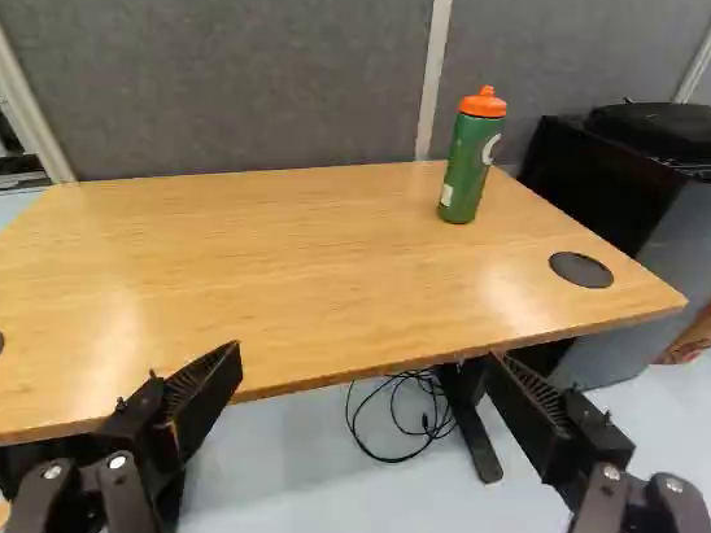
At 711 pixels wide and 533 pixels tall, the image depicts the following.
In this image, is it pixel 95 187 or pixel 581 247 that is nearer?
pixel 581 247

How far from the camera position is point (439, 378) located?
1.03 meters

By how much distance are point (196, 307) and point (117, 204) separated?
0.39 m

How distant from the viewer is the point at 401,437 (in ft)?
3.01

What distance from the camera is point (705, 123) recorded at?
0.66 meters

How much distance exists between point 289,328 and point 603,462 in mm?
325

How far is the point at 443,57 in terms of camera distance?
2.491 feet

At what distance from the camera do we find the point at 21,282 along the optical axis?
436mm

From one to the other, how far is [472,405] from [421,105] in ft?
2.78

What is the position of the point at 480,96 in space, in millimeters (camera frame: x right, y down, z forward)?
(192, -261, 484)

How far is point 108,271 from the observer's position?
0.46m

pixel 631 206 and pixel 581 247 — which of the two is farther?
pixel 631 206

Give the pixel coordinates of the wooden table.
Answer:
[260, 258]

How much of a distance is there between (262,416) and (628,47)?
1.51m

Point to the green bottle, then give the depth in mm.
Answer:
(471, 164), 519 mm

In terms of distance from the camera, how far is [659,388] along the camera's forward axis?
1030mm

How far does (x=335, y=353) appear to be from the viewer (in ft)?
1.15

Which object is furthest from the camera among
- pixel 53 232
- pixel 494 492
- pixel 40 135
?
pixel 494 492

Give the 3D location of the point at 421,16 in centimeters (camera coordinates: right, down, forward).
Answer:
(14.3, -54.8, 69.8)
